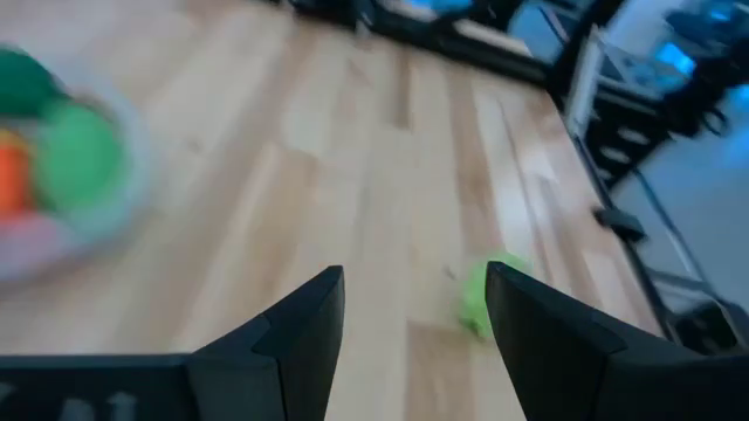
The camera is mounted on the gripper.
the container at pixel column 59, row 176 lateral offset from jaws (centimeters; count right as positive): -19
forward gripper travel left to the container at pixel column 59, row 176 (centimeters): 11
